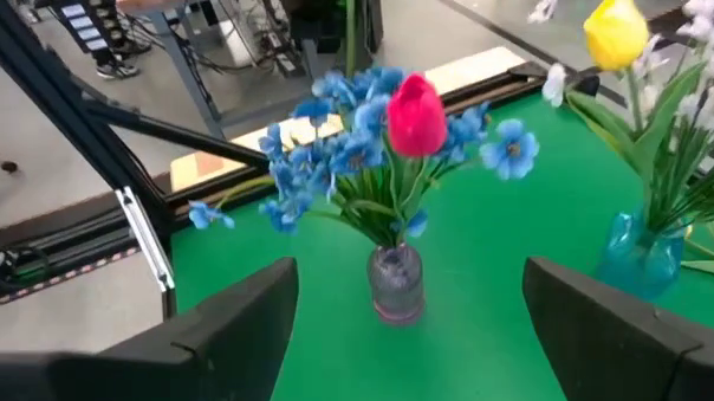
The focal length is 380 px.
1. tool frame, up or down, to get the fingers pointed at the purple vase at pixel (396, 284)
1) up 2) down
2)
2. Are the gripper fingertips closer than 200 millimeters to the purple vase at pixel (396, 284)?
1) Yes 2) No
2)
